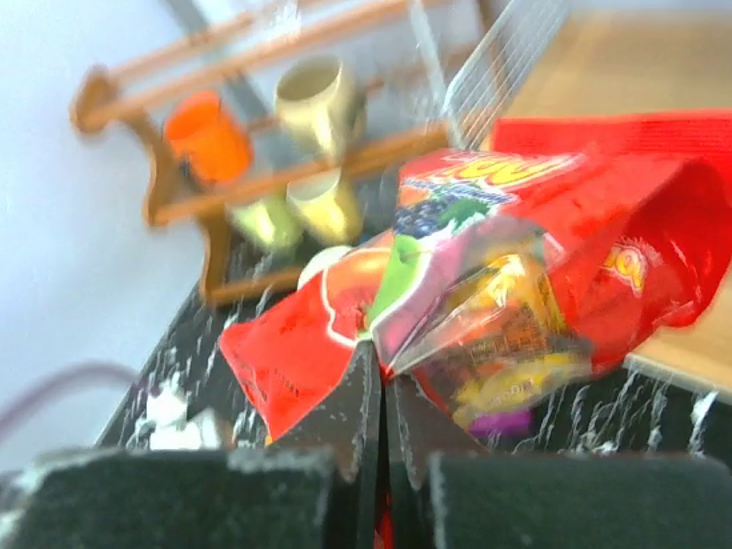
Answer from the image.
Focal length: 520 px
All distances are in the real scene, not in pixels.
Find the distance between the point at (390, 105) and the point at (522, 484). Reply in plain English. The Euclidean distance from the point at (390, 105) to the point at (522, 484) measures 632 millimeters.
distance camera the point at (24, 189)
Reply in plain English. In this image, the depth of the point at (24, 189) is roughly 683 millimeters.
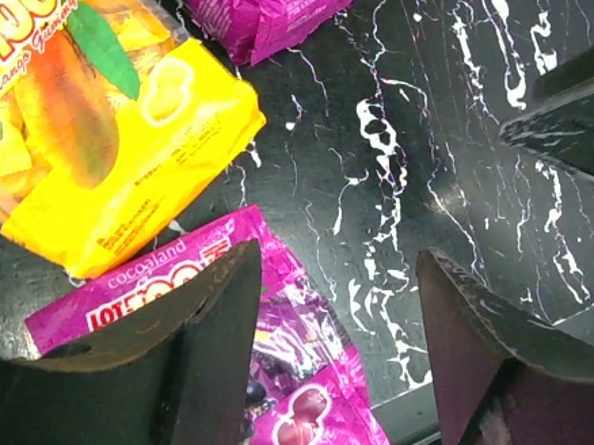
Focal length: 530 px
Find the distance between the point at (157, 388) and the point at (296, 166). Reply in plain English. The Euclidean distance from the point at (157, 388) to the point at (296, 166) measures 296 millimeters.
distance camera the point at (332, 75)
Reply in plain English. In this image, the depth of the point at (332, 75) is roughly 368 millimeters.
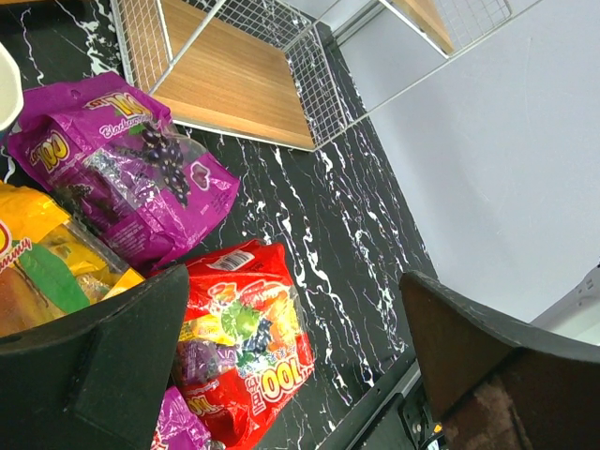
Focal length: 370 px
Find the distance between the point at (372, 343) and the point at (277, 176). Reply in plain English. The Euclidean distance from the point at (372, 343) to the point at (277, 176) measures 285 millimeters.
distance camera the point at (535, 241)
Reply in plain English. In this image, the depth of the point at (535, 241) is roughly 736 millimeters.
